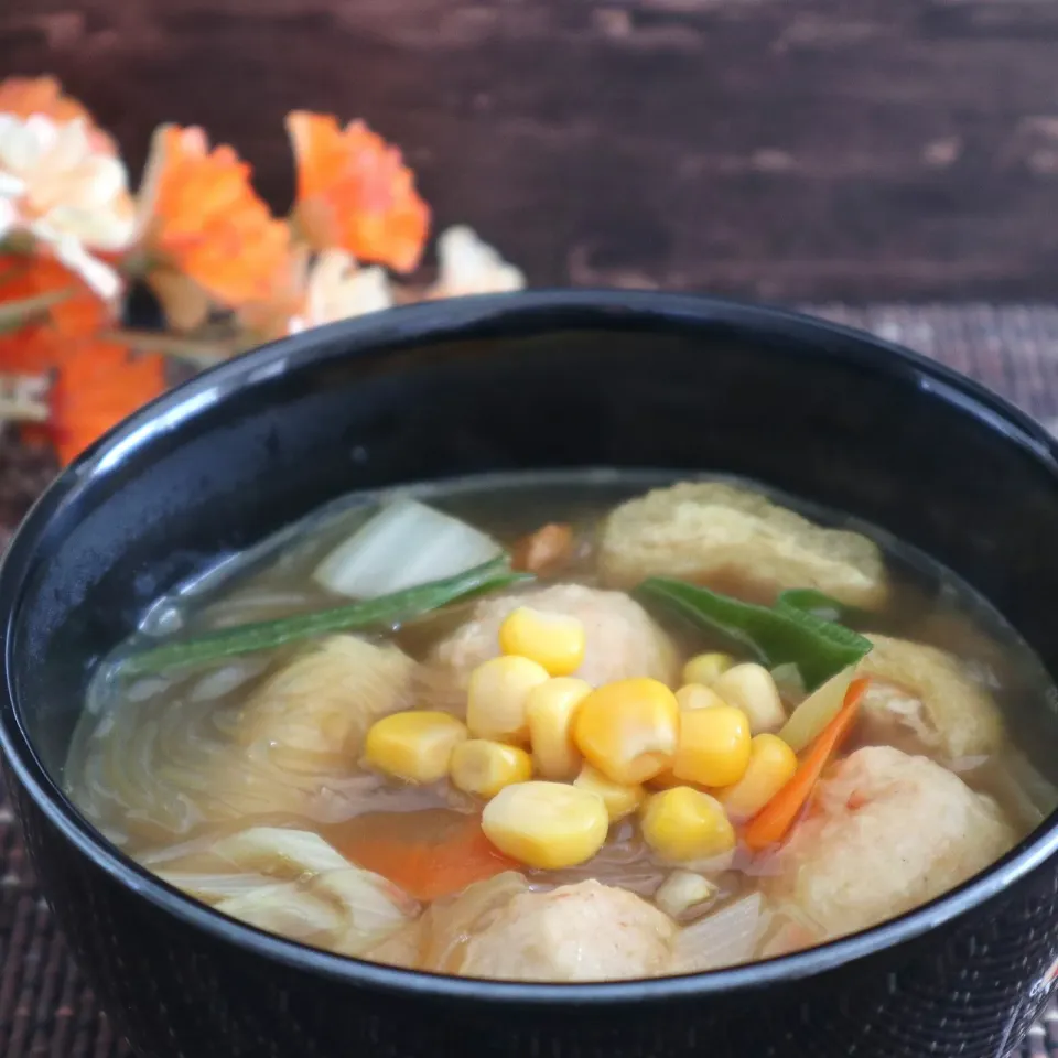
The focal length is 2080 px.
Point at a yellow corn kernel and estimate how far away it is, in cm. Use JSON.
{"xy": [546, 823], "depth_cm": 19.0}
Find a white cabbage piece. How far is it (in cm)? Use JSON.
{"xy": [300, 891], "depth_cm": 18.9}
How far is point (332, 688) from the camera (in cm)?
21.1
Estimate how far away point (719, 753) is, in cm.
19.6
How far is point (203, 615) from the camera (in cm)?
23.2
